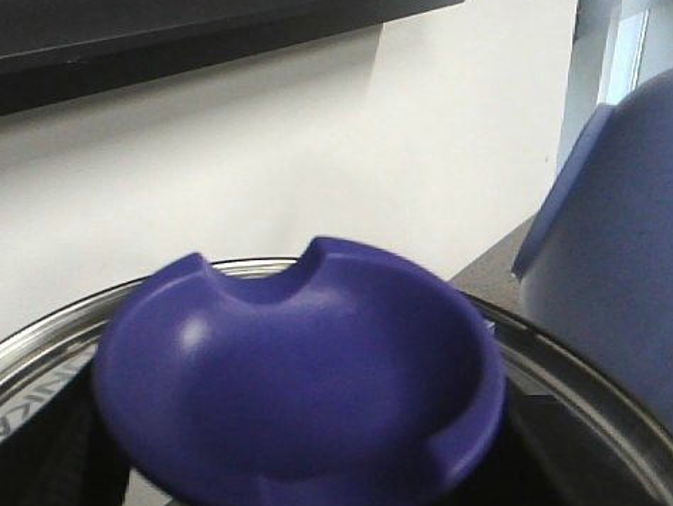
Looking at the surface at (137,205) and the surface at (256,267), what sits nearer the lens is the surface at (256,267).
Out of the surface at (491,383) and the surface at (237,140), closest to the camera is the surface at (491,383).
Out of the surface at (464,140) and the surface at (294,212), the one further from the camera is the surface at (464,140).
Along the camera's viewing axis, the surface at (301,465) is 10.5 cm out.
The real-world distance between the surface at (491,383) and the surface at (301,465) is approximately 3.0 cm.
